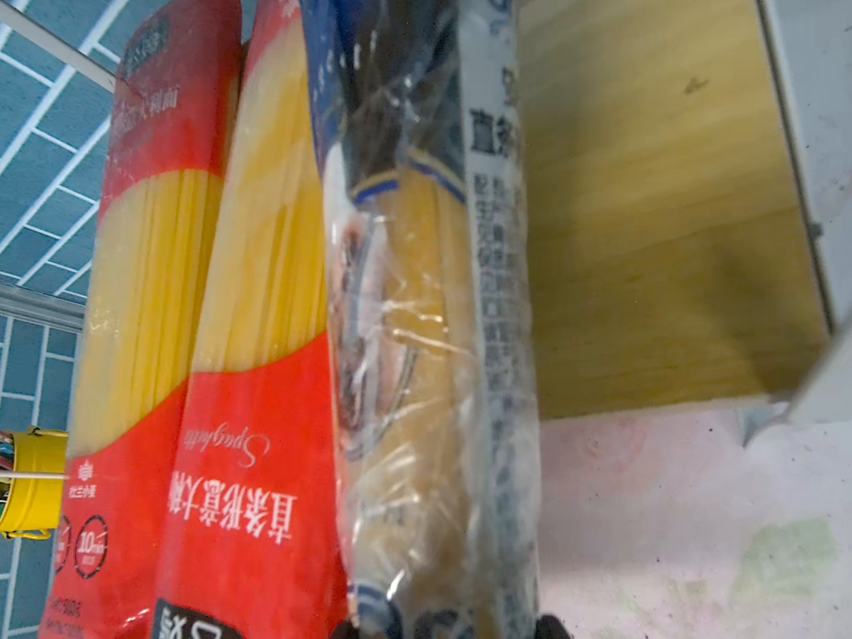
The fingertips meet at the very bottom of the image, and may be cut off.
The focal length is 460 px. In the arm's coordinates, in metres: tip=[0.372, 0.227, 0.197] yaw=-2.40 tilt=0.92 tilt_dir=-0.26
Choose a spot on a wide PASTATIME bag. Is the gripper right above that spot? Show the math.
Wide PASTATIME bag: pixel (178, 74)
Where the gripper would land: (433, 634)
Error right in the image ≈ -0.133 m
Error up in the image ≈ 0.201 m
Image right, in the arm's axes = (cos(yaw), sin(yaw)) = (cos(-2.40), sin(-2.40)) = (-0.737, -0.675)
Image up, in the arm's axes = (-sin(yaw), cos(yaw)) = (0.675, -0.737)
Move = error right · image right + error up · image up = -0.133 · (-0.737, -0.675) + 0.201 · (0.675, -0.737) = (0.234, -0.058) m
New position = tip + move = (0.372, 0.227) + (0.234, -0.058) = (0.606, 0.169) m
Length of the move = √(0.234² + (-0.058)²) = 0.241 m
Lined up (within 0.02 m)? 0.241 ≥ 0.02, so no
